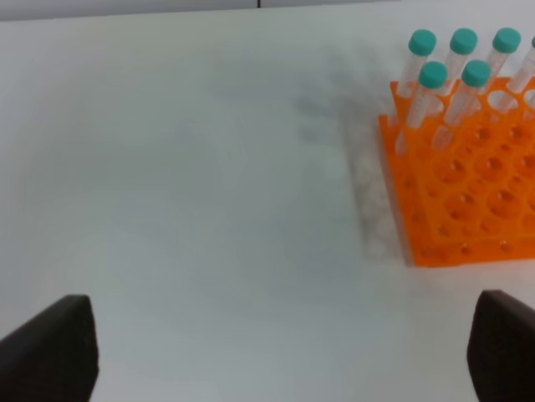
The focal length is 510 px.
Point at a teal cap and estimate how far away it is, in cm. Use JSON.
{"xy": [422, 42], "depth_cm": 42.4}
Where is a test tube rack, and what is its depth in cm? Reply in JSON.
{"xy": [465, 196], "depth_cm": 42.3}
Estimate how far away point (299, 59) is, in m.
0.567
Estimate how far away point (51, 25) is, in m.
0.575
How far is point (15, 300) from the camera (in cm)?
40.7
